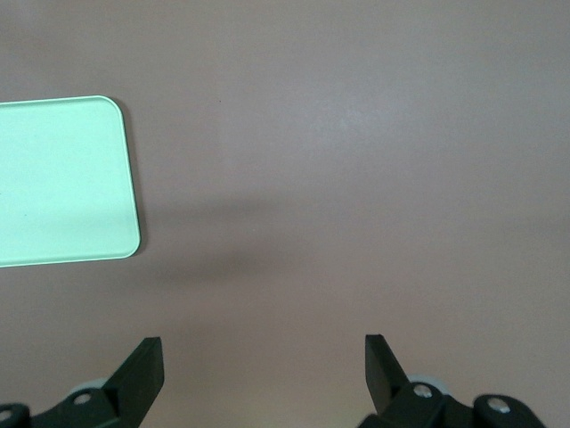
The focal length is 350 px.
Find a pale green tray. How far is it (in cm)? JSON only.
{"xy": [68, 209], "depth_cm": 57.4}
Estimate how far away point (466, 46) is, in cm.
53.0
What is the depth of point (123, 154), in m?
0.558
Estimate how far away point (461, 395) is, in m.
0.639
